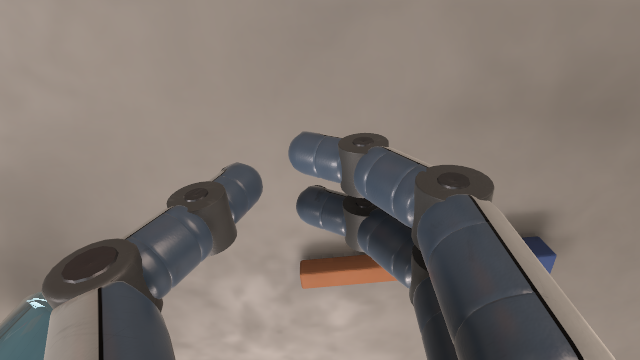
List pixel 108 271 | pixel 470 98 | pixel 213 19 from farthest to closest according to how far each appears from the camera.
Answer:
pixel 470 98
pixel 213 19
pixel 108 271

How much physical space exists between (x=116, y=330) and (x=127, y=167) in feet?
0.564

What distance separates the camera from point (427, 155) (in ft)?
0.686

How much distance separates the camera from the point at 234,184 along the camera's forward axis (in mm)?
113

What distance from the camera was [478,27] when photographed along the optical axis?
0.173 meters

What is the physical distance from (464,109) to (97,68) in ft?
0.690

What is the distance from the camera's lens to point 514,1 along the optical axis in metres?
0.167

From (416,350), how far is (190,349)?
21.3cm

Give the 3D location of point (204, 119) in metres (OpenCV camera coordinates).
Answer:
(-0.069, -0.036, 0.192)

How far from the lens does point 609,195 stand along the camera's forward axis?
229 millimetres

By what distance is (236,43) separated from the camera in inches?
6.80

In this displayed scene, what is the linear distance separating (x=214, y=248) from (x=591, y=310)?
34.7cm

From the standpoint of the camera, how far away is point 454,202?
0.224 ft

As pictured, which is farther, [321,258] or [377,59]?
[321,258]

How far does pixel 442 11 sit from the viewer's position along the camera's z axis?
0.169 metres

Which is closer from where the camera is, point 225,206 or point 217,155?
point 225,206

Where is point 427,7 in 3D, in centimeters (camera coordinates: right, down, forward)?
(5.6, -8.9, 16.7)

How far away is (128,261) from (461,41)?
184 millimetres

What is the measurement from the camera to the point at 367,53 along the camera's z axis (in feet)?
0.582

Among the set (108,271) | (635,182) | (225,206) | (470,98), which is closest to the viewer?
(108,271)

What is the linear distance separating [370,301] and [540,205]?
149 millimetres

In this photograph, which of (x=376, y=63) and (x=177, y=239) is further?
(x=376, y=63)

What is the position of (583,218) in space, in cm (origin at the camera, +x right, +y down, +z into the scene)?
(19.4, 2.8, 23.9)
